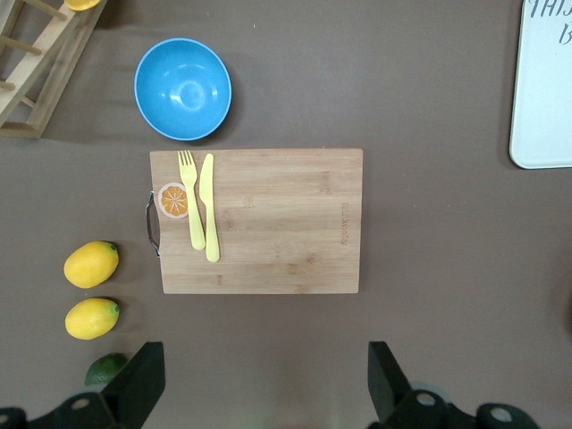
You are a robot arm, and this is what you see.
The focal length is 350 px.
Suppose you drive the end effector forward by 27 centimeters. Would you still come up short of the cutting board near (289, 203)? Yes.
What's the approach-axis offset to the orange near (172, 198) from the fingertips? 38.7 centimeters.
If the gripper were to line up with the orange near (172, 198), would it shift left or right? Left.
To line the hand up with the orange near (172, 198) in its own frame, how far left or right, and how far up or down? Left 17.4 centimeters / up 5.9 centimeters.
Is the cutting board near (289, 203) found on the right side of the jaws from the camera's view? Yes.
